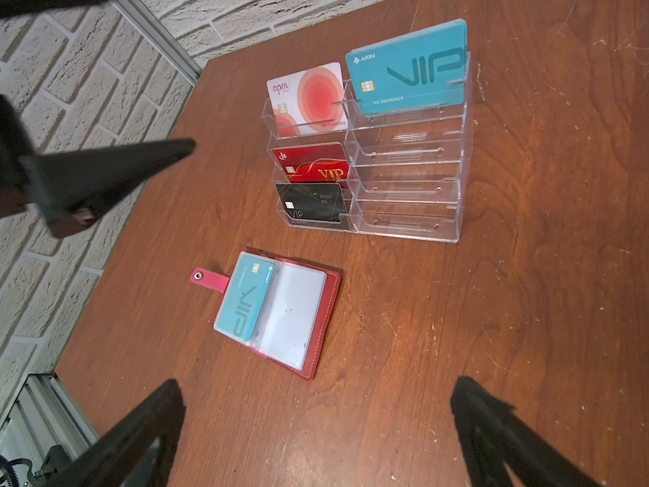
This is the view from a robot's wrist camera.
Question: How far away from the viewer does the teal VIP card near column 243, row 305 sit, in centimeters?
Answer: 32.4cm

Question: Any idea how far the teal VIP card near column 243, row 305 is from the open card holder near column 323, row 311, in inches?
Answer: 4.0in

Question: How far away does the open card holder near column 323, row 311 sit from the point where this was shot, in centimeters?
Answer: 28.4cm

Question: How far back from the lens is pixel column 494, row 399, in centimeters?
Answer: 8.2cm

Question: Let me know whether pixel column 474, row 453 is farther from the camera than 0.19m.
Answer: no

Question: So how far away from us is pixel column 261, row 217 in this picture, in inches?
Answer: 15.2in

